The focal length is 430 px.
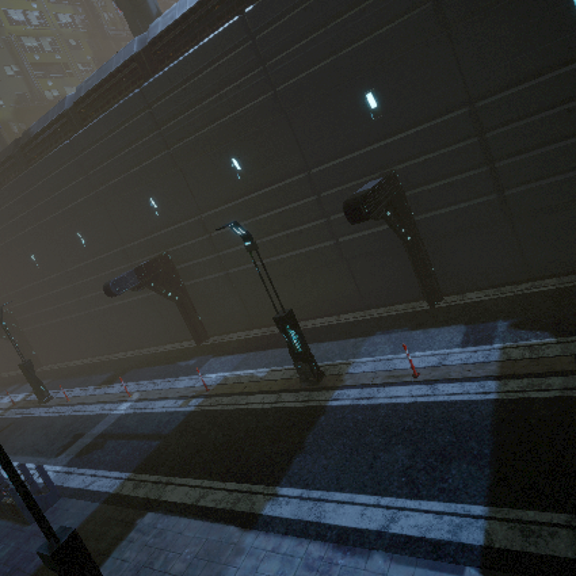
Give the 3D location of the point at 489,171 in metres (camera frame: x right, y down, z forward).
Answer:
(6.22, -3.62, 12.91)

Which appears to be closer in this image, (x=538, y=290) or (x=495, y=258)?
(x=538, y=290)

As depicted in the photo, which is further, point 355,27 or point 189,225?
point 189,225

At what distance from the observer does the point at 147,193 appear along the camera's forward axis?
67.6 ft

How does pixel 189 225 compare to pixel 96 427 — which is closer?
pixel 96 427

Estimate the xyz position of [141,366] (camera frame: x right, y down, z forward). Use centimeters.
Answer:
(-751, 392, 2306)

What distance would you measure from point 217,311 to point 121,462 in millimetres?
8711

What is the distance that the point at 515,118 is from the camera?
11.9 m

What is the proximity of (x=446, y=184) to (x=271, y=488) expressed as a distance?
10.1m

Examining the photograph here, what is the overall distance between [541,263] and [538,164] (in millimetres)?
3229

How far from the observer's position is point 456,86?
12.4 meters

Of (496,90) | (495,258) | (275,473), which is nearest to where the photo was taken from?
(275,473)

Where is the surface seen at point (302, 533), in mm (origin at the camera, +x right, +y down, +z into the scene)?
(301, 4639, 8874)

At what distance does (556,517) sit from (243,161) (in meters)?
14.6

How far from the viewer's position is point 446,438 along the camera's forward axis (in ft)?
31.0

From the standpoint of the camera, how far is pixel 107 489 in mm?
13406

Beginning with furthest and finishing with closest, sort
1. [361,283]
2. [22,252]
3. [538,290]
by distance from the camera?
[22,252] → [361,283] → [538,290]

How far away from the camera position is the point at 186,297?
71.6 feet

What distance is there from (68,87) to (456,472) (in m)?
56.7

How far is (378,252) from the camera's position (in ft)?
53.0

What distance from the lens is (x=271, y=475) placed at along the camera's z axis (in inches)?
426

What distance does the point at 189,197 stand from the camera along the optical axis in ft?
63.8

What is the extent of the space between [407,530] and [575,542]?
2.53 meters
